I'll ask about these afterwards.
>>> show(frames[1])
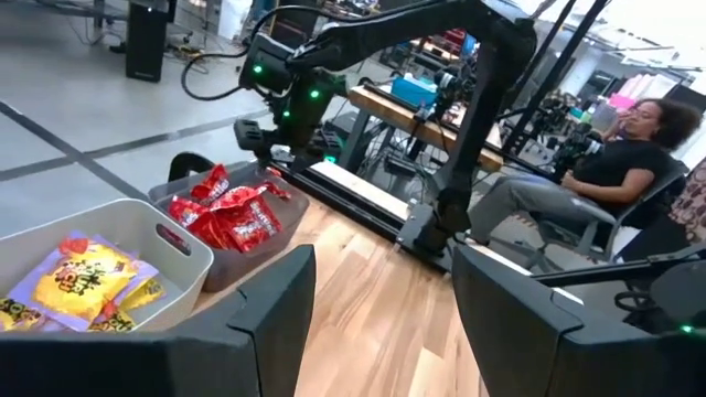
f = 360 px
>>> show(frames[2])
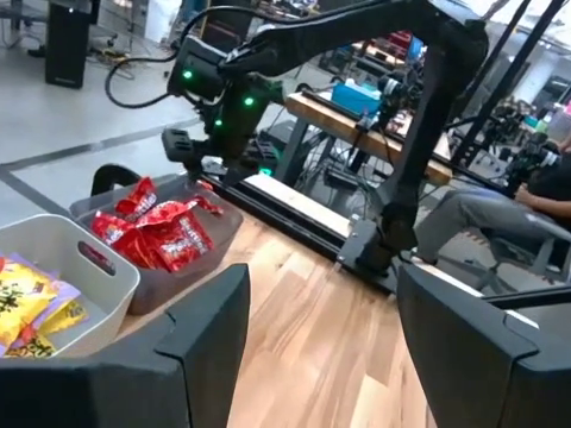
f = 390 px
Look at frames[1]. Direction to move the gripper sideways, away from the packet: right.
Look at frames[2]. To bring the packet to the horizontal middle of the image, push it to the right.
